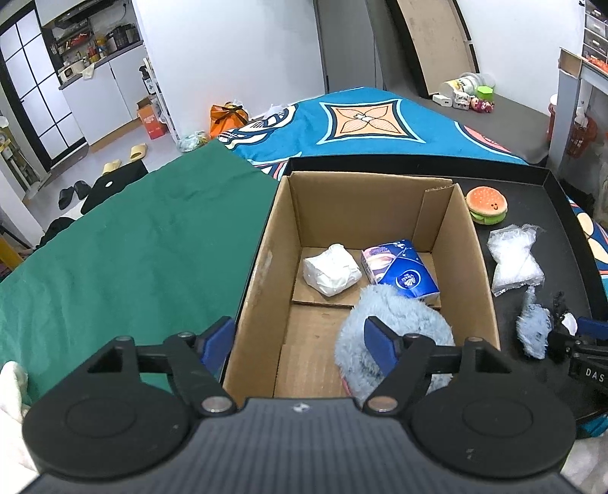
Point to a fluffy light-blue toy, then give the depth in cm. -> (395, 315), 16.6 cm
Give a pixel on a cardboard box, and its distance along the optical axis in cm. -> (266, 243), 19.7 cm
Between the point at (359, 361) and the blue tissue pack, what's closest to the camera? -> point at (359, 361)
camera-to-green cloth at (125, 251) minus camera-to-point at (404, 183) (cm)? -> 15.5
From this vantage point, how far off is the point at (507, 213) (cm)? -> 30.0
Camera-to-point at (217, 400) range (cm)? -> 6.0
